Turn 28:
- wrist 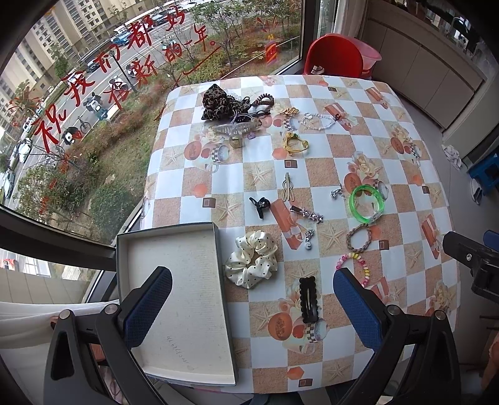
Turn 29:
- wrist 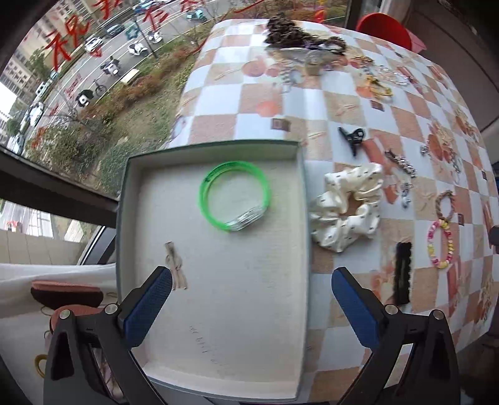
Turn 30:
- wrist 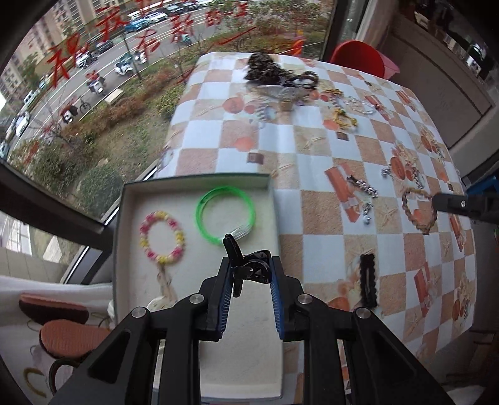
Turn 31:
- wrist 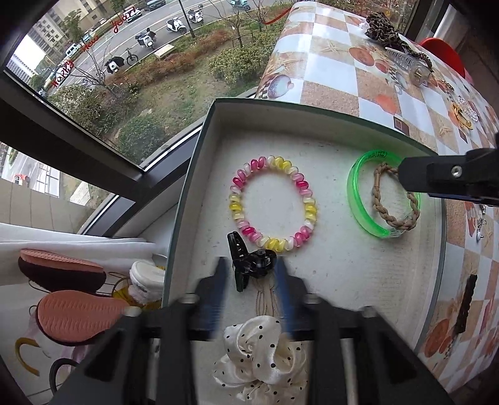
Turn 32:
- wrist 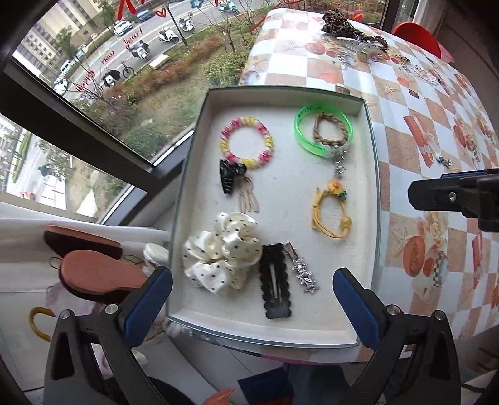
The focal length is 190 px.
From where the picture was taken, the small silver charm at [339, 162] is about 8 inches away.
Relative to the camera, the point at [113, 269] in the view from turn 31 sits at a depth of 19 inches.
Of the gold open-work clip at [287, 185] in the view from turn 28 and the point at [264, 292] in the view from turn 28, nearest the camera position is the point at [264, 292] in the view from turn 28.
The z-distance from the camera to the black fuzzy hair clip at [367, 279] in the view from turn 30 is 9 inches.
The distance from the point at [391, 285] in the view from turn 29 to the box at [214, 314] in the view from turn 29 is 9 inches.
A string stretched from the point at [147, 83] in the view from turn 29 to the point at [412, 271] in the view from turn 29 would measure 78 inches.
